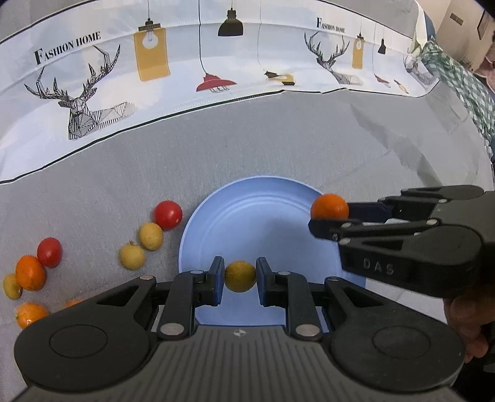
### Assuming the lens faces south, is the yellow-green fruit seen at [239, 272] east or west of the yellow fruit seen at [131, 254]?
west

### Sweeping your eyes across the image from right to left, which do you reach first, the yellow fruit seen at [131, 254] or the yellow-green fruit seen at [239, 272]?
the yellow-green fruit

